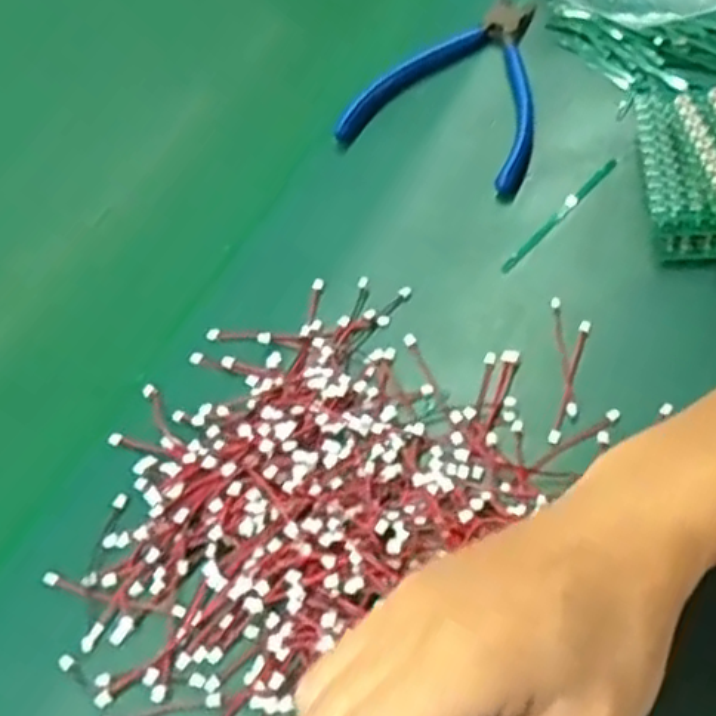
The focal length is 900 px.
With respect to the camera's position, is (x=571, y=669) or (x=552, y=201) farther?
(x=552, y=201)

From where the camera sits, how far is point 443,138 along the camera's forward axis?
46.8 cm

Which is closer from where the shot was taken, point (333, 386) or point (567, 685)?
point (567, 685)

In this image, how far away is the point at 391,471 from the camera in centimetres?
38.4

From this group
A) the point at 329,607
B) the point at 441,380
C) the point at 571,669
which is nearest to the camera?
the point at 571,669

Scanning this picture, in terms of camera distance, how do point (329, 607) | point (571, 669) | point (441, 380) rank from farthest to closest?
1. point (441, 380)
2. point (329, 607)
3. point (571, 669)

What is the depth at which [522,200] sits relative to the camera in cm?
44.3

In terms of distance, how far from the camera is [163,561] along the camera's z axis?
1.285 ft

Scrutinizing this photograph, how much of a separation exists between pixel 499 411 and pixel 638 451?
0.300ft

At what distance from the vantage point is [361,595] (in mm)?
363

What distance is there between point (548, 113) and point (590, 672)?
0.304 metres

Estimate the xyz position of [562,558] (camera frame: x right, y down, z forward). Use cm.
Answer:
(6.2, 5.8, 27.3)

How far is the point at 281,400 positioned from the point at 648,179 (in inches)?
7.68

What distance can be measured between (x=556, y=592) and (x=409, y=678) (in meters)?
0.045

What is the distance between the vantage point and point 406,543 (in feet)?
1.209

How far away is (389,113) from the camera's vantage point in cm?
47.6

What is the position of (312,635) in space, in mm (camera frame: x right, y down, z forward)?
(-12, 97, 361)

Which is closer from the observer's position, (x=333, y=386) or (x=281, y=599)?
(x=281, y=599)

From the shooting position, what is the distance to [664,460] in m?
0.298

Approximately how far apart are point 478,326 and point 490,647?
7.10 inches

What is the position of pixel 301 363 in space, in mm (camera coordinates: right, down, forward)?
(-22, 0, 422)

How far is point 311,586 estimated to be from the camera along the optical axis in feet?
1.208

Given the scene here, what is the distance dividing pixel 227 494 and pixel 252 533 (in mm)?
18
